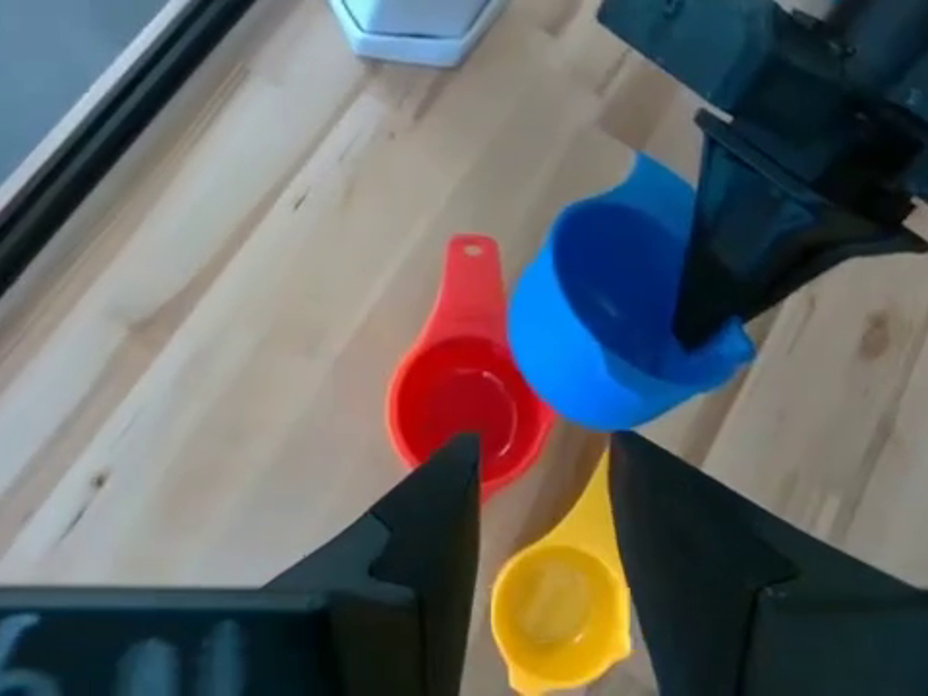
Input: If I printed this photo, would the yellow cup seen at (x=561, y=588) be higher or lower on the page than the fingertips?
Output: lower
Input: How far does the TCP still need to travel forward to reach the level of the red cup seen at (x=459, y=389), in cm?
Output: 23.7
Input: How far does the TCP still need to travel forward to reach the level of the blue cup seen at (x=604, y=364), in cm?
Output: 7.3
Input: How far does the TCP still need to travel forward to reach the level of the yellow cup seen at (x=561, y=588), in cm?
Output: 19.3
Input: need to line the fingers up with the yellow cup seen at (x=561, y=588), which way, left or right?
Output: right
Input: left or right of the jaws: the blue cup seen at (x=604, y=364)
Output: right
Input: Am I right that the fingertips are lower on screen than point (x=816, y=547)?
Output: no
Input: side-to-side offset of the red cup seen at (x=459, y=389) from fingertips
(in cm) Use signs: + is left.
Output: +3.2
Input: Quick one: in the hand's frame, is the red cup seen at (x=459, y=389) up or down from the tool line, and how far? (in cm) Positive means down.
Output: +8.8
